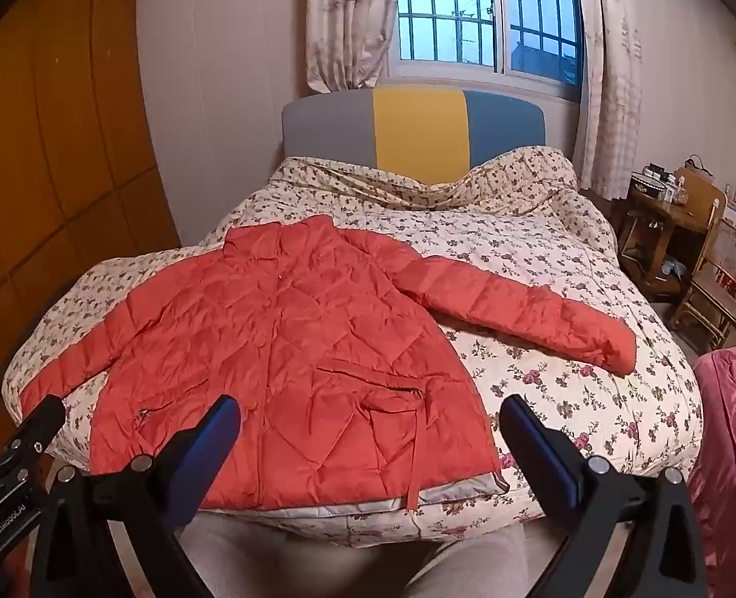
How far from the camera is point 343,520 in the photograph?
0.269 m

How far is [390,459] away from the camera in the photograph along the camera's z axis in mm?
270

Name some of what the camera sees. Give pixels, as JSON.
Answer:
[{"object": "wooden chair", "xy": [720, 275]}, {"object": "barred window", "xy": [491, 22]}]

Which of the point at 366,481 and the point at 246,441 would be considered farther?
the point at 246,441

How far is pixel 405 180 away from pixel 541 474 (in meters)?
1.181

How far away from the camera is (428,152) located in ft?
3.766

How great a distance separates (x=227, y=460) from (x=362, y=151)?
3.859 ft

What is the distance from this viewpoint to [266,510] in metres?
0.250

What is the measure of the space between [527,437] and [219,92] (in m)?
1.832

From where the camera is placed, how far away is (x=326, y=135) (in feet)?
3.763

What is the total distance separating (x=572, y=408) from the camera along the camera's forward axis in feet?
1.071

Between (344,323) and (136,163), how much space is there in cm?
174.1

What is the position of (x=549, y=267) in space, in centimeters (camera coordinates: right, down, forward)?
(39.7, -7.2, 60.6)

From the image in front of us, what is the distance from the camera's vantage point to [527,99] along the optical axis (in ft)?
3.920

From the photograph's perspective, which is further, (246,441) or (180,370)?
(180,370)

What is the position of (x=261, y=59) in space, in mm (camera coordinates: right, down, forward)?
(-524, -1192, 1152)

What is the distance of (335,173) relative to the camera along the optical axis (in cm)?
117.6

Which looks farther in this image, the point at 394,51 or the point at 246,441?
the point at 394,51
